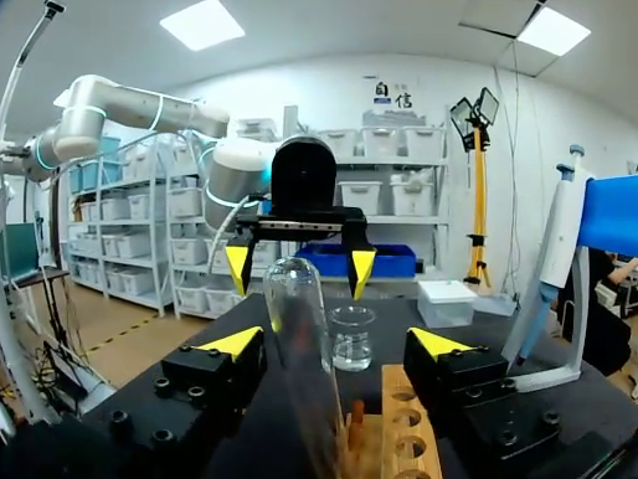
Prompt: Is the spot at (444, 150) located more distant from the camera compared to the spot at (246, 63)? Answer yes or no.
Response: No

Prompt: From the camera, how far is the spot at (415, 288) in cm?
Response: 210 centimeters

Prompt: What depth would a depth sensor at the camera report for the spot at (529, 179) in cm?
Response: 192 centimeters

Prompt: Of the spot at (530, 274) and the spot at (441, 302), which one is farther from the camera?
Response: The spot at (530, 274)

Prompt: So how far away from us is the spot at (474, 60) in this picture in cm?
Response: 188 centimeters

